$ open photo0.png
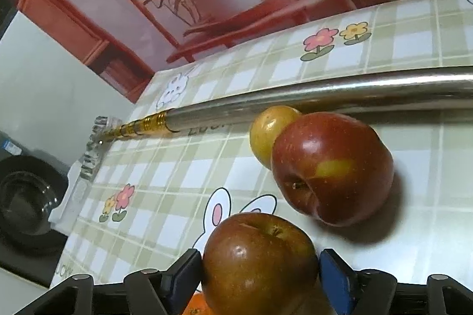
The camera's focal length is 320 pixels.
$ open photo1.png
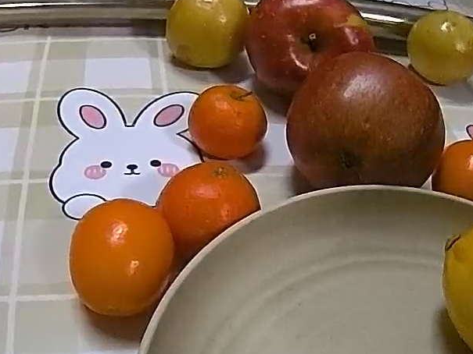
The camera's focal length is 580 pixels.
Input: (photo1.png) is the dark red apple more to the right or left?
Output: Right.
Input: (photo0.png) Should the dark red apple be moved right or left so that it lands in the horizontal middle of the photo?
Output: Left.
